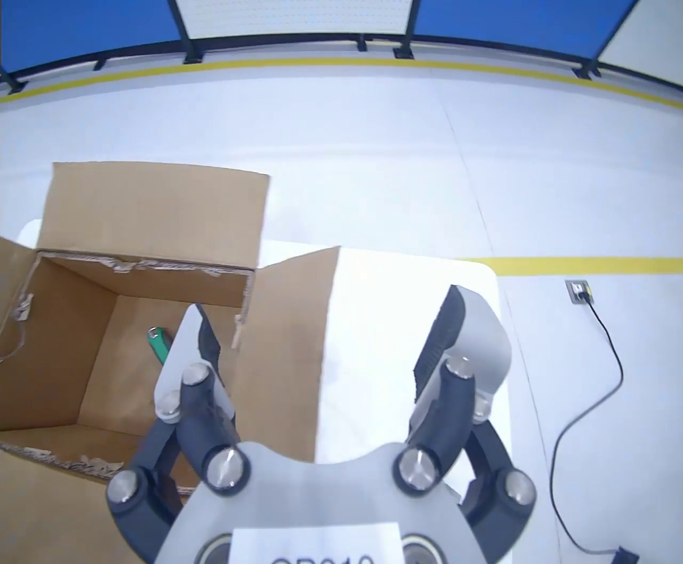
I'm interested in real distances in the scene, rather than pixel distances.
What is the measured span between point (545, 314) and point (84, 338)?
57.74 inches

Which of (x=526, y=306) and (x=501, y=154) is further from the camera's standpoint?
(x=501, y=154)

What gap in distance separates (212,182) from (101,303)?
30.2 centimetres

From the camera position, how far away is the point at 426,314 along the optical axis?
446 mm

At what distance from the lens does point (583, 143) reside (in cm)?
151.1

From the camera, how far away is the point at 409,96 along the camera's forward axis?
5.336 ft

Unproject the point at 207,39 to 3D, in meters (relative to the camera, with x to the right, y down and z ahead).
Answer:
(-0.881, -1.739, 1.706)

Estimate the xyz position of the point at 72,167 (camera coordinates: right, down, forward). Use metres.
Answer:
(-0.343, -0.154, 0.321)

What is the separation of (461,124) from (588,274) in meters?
1.098

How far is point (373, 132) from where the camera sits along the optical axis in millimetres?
1492

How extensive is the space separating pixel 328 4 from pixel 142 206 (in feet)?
6.946

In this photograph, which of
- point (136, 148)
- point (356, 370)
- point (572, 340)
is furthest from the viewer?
point (136, 148)

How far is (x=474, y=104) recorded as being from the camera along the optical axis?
1.616m

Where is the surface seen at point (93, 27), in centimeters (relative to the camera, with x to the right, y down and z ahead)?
(-159.7, -173.3, 150.0)

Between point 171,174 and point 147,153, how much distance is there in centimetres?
149.3

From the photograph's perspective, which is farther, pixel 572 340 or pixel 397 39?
pixel 397 39

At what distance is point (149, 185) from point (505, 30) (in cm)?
255.9

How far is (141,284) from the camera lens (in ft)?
1.222

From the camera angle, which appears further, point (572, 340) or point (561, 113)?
point (561, 113)

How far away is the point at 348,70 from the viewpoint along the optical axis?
67.77 inches

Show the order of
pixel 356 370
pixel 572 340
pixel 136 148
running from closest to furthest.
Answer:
pixel 356 370 < pixel 572 340 < pixel 136 148

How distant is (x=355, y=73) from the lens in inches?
67.30

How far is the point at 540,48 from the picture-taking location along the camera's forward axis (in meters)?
1.703
